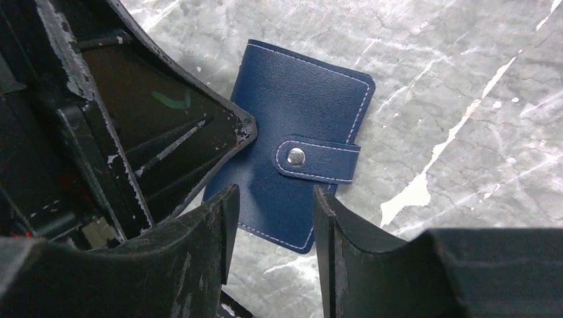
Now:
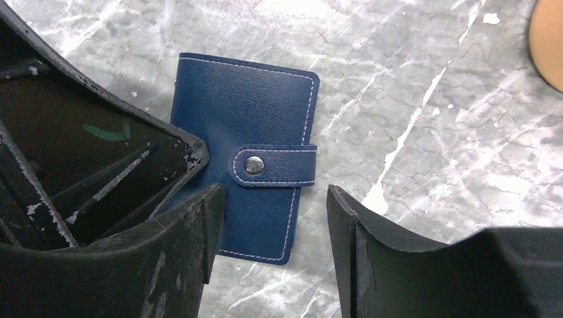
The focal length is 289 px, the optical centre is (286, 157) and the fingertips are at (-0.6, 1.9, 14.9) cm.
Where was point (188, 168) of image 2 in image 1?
[237, 141]
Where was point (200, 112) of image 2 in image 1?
[256, 97]
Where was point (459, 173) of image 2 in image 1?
[516, 173]
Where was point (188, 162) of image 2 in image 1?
[237, 136]
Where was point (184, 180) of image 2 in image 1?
[233, 152]
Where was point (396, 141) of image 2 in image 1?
[447, 132]
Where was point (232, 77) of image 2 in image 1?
[291, 69]
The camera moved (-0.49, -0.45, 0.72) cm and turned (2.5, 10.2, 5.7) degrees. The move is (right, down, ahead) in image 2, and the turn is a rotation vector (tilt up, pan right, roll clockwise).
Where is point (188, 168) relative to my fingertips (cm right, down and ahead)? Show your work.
Same point in image 1: (237, 141)
Lens distortion: small
Corrected for the turn = (237, 141) rotated by (-2.5, -10.2, -5.7) degrees = (181, 161)
Parallax in x = 181 - 188 = -7 px, too small to triangulate
Estimated depth ≈ 13.8 cm
Right of the camera = (x - centre x) × depth / focal length = (188 - 286) × 13.8 / 289 = -4.7 cm
Down from the camera = (y - centre y) × depth / focal length = (168 - 157) × 13.8 / 289 = 0.5 cm
Offset = (right, down, depth) - fingertips = (-4.7, 0.5, 13.8) - (-0.6, 1.9, 14.9) = (-4.1, -1.4, -1.1) cm
Between the fingers? maybe
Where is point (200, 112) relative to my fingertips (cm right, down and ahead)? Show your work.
Same point in image 1: (256, 97)
Lens distortion: small
Corrected for the turn = (256, 97) rotated by (-2.5, -10.2, -5.7) degrees = (198, 114)
Parallax in x = 198 - 200 = -2 px, too small to triangulate
Estimated depth ≈ 14.9 cm
Right of the camera = (x - centre x) × depth / focal length = (200 - 286) × 14.9 / 289 = -4.4 cm
Down from the camera = (y - centre y) × depth / focal length = (112 - 157) × 14.9 / 289 = -2.3 cm
Offset = (right, down, depth) - fingertips = (-4.4, -2.3, 14.9) - (-0.6, 1.9, 14.9) = (-3.8, -4.2, 0.0) cm
Between the fingers? no
